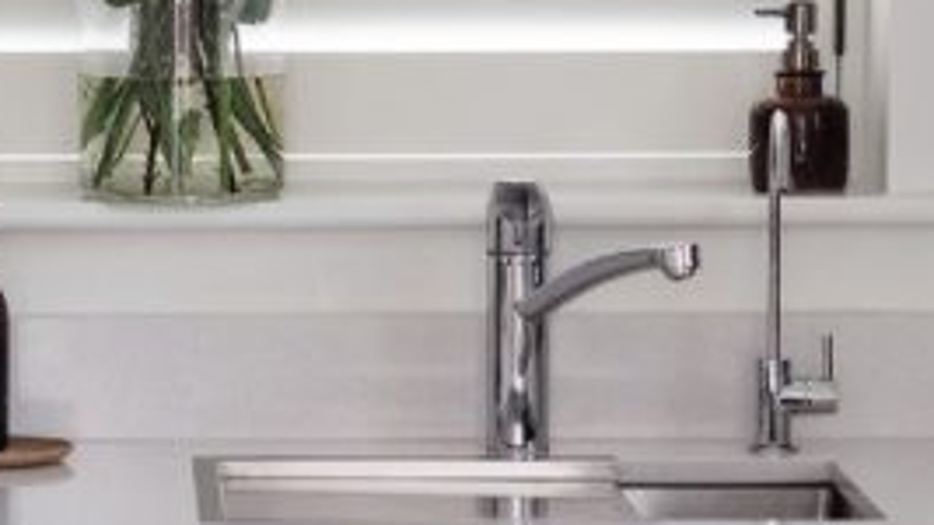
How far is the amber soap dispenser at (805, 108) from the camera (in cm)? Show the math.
Edges: (801, 0), (800, 194)
Actual size ~ 18.5 cm
Size in the image = sqrt((801 - 800)**2 + (194 - 0)**2) = 194 px
Focal length ~ 3480 px
Depth = focal length * actual size / size in the image = 3480 * 18.5 / 194 = 331.9 cm
